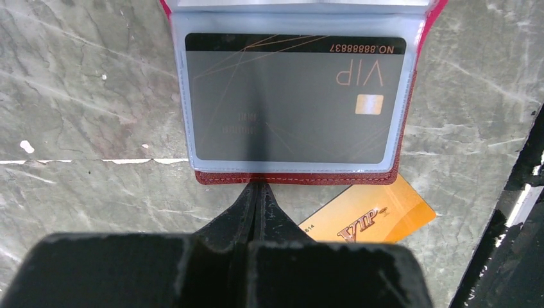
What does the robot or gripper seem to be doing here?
It seems to be handling a card in a clear-fronted holder, perhaps sliding a card in or out.
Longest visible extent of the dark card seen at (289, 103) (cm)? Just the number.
8.6
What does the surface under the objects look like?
It is grey and mottled with pale veins, like marble or stone.
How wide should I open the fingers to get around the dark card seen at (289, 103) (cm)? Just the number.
5.3
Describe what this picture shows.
A dark gripper reaches toward a grey VIP card in a clear holder with red edges, with an orange card partly tucked beneath it on a grey, stone-like surface.
